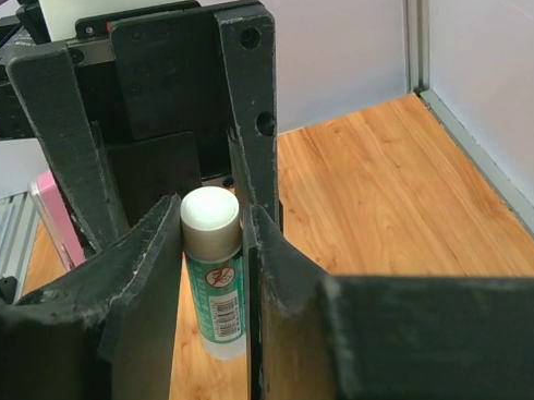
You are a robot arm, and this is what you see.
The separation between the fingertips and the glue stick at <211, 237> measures 0.7 in.
